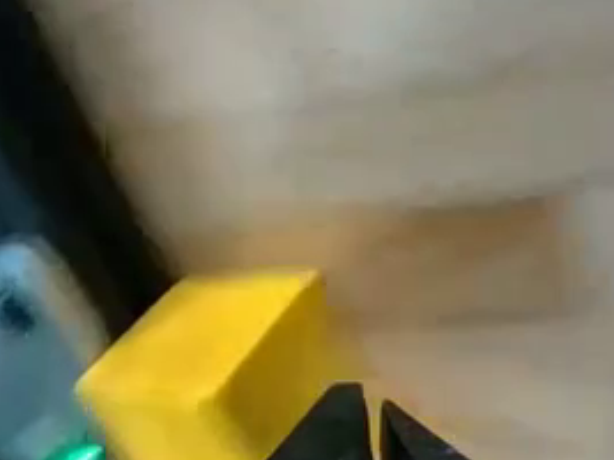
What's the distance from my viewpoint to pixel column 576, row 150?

3.4 in.

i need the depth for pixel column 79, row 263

4.8 in.

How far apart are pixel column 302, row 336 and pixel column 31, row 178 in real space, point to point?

1.9 in.

